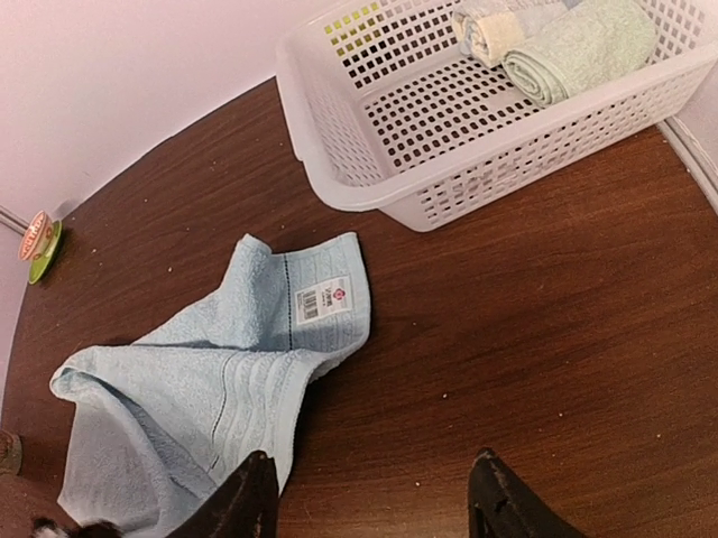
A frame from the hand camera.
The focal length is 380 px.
Q1. Can you tell how far point (77, 358) is from the camera? Roughly is fine. Use a full sentence.
A1. In camera coordinates, point (77, 358) has a depth of 349 mm.

Q2. How far does point (350, 444) sit from point (503, 183)? Roughly is fine. Use a full sentence.
A2. A straight line from point (503, 183) to point (350, 444) would be 205 mm long.

Q3. Need the farther of point (618, 98) and point (503, 183) from the camera. Use a full sentence.
A3. Checking point (618, 98) against point (503, 183), the farther from the camera turns out to be point (503, 183).

